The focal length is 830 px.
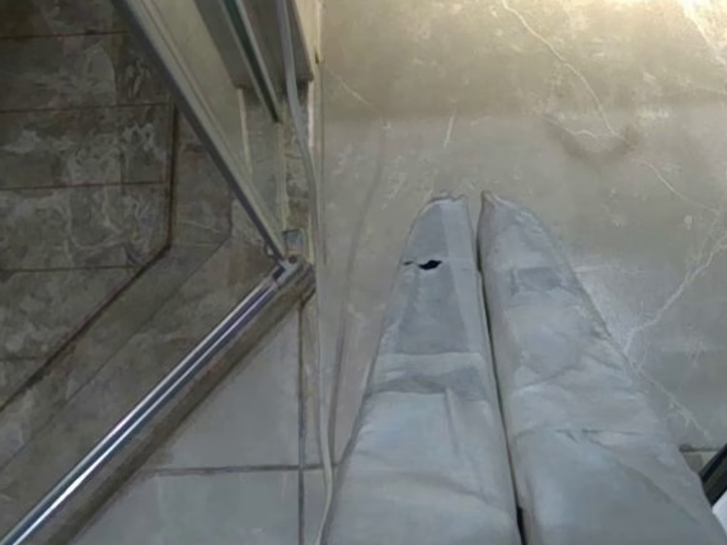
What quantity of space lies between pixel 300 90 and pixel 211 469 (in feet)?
1.141

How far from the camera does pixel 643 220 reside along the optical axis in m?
0.760

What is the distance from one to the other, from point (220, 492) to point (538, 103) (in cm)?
46.4

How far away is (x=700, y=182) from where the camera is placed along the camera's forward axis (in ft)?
2.515

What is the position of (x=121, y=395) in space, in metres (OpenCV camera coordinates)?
(-0.204, 0.105, 0.706)

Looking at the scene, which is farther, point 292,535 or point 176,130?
point 176,130

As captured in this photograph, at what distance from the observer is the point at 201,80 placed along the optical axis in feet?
1.479

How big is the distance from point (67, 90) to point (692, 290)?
612mm

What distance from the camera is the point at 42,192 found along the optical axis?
762 millimetres

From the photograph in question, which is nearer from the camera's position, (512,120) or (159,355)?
(159,355)

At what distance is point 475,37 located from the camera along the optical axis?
0.814 m

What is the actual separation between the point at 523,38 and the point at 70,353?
0.517 metres

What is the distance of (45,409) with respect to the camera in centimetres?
70.7

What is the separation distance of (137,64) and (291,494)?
425 millimetres

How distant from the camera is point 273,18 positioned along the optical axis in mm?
648

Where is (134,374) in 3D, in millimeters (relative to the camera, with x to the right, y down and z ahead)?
(-195, 87, 710)

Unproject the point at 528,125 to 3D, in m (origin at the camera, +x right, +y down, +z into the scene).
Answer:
(0.159, -0.141, 0.789)

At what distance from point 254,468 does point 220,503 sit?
0.132 feet

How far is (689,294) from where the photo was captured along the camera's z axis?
74.1cm

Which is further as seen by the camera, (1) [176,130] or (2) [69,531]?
(1) [176,130]

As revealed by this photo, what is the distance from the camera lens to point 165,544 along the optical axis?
27.36 inches
